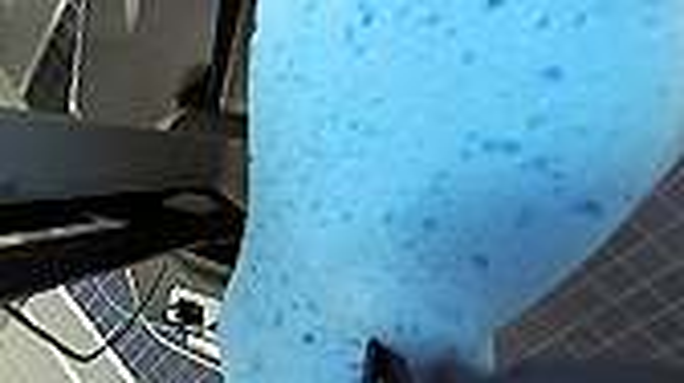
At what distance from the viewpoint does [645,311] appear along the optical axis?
1.697 ft

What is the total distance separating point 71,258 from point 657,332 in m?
0.715

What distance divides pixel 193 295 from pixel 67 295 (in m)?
0.933

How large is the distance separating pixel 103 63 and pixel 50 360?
0.951 metres

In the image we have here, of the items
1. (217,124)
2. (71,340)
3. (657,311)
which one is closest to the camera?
(217,124)

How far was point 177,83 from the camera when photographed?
430mm

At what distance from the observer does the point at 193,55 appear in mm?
422

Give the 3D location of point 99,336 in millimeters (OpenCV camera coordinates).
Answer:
(-690, 420, 1047)

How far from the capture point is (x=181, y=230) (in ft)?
0.726

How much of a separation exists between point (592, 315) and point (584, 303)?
0.072ft

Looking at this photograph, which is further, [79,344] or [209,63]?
[79,344]

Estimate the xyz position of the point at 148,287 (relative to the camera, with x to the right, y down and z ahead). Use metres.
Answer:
(-0.240, 0.121, 0.463)

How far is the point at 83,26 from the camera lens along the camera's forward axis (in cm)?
46.6

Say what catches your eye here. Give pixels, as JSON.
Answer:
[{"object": "bright blue sponge", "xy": [437, 173]}]

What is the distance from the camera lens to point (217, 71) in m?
0.439

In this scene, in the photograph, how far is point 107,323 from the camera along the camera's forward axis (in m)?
1.005

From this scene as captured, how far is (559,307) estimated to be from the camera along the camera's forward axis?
22.35 inches
